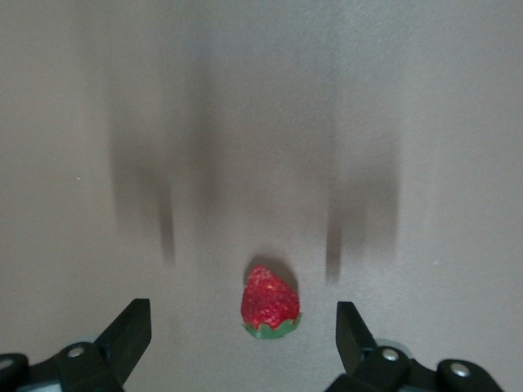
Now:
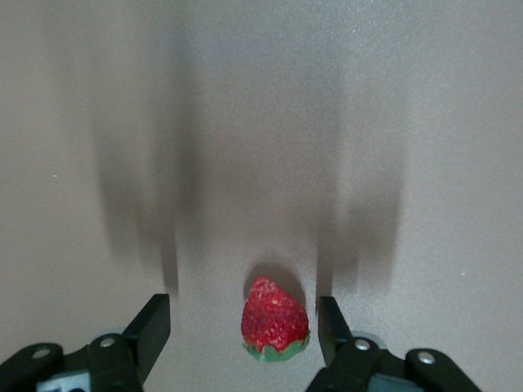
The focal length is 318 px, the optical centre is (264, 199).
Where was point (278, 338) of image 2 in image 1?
[272, 317]
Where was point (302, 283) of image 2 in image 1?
[295, 271]
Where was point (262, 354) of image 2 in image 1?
[259, 331]
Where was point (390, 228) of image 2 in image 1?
[371, 222]
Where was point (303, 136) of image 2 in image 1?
[294, 142]
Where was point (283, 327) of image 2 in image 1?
[276, 308]
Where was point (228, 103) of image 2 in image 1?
[228, 113]
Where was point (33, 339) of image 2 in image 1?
[58, 323]
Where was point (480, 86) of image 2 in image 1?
[446, 97]
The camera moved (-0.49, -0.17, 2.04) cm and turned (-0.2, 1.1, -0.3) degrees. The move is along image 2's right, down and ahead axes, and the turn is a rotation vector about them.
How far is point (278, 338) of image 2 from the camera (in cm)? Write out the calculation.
In image 1: (272, 317)
Lens distortion: small
Corrected for the turn = (272, 317) rotated by (0.2, -1.1, 0.3) degrees = (265, 316)
Disparity in y = 316 - 338 = -22 px
Pixels from centre = 316 - 199 = 117 px
Depth = (focal length × move down - pixels from centre × move ahead) / disparity = (318 × (-0.17) - 117 × 2.04) / (-22) = (-54.06 - 238.68) / (-22) = -292.74 / (-22) = 13.3 cm
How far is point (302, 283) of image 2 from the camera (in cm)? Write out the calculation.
In image 1: (295, 271)
Lens distortion: small
Corrected for the turn = (295, 271) rotated by (0.2, -1.1, 0.3) degrees = (288, 270)
Disparity in x = 288 - 302 = -14 px
Pixels from centre = 288 - 264 = 24 px
Depth = (focal length × move right - pixels from centre × move ahead) / disparity = (318 × (-0.49) - 24 × 2.04) / (-14) = (-155.82 - 48.96) / (-14) = -204.78 / (-14) = 14.6 cm
